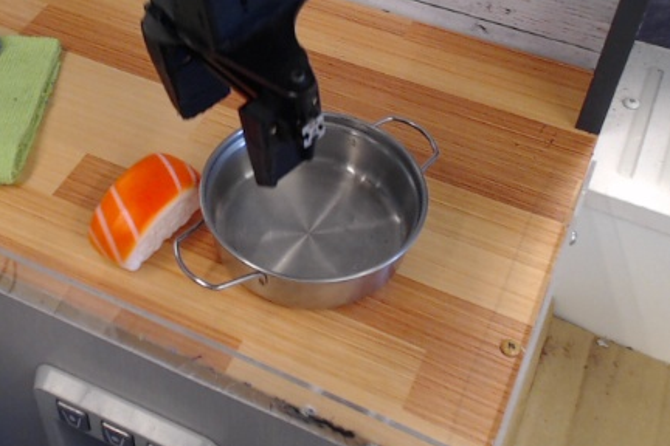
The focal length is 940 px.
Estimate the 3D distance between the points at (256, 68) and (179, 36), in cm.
6.2
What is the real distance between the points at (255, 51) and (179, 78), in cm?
6.7
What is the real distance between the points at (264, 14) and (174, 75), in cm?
6.3
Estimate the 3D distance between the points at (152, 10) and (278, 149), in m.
0.083
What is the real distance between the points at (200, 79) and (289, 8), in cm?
7.0
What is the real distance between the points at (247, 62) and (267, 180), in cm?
5.7
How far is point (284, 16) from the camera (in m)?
0.346
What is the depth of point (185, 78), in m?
0.397
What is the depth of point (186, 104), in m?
0.407
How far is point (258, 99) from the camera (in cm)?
34.0
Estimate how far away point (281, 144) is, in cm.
34.7
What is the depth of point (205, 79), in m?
0.406
